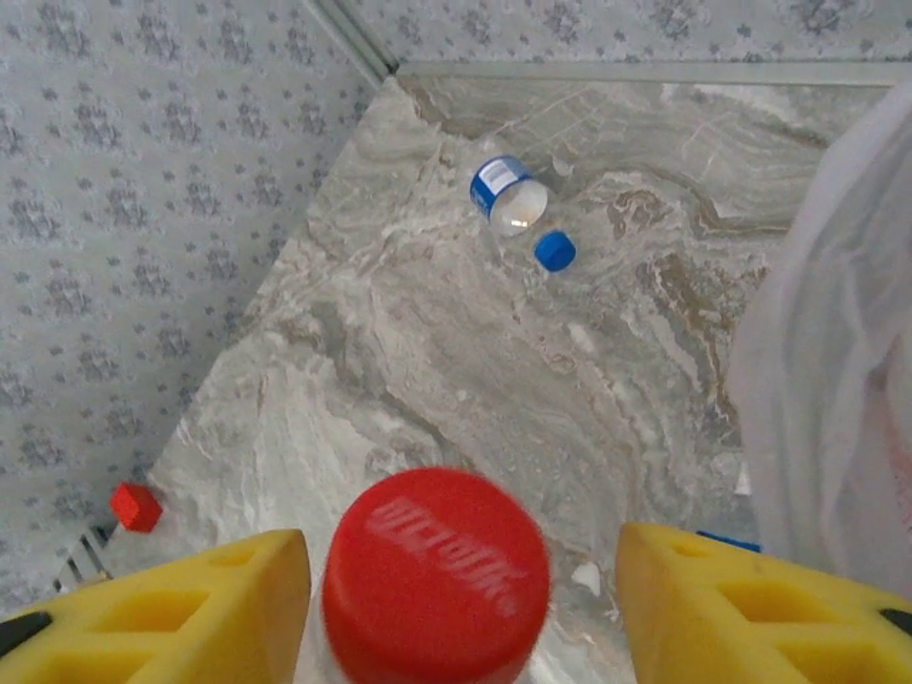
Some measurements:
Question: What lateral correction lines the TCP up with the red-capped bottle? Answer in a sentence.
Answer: Measured left/right from the fingertips, the red-capped bottle sits 0.4 centimeters to the left.

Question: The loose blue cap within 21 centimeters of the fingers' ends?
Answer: No.

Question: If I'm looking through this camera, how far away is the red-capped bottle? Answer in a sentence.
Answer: The camera sees the red-capped bottle at a depth of 6.5 centimeters.

